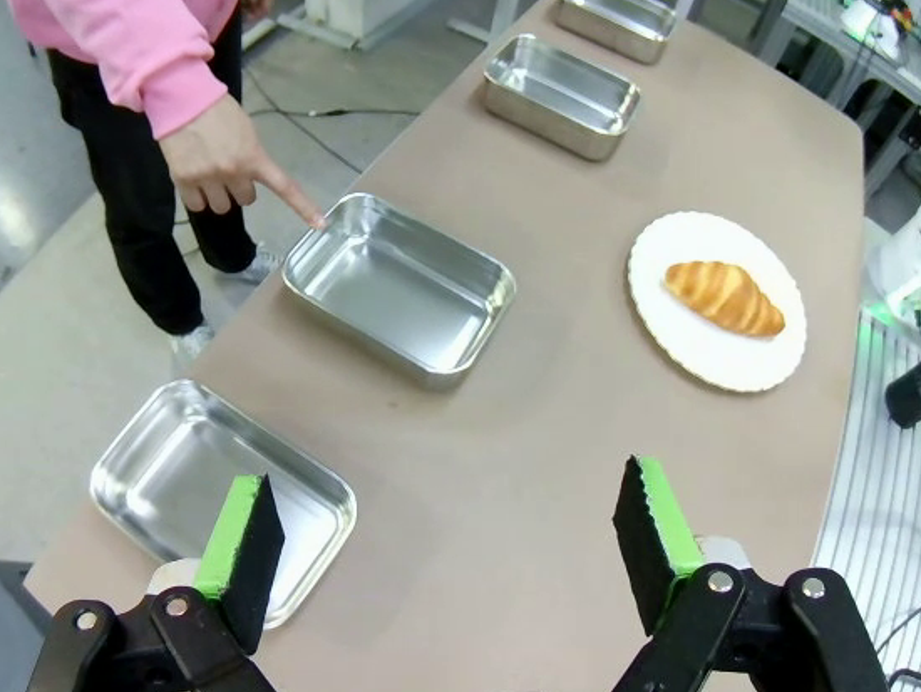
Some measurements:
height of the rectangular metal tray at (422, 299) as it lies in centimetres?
about 5 centimeters
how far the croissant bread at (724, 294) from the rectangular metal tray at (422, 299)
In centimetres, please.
about 31 centimeters
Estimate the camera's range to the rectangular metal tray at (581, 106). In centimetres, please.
about 73 centimeters
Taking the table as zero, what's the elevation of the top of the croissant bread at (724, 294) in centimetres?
about 5 centimeters
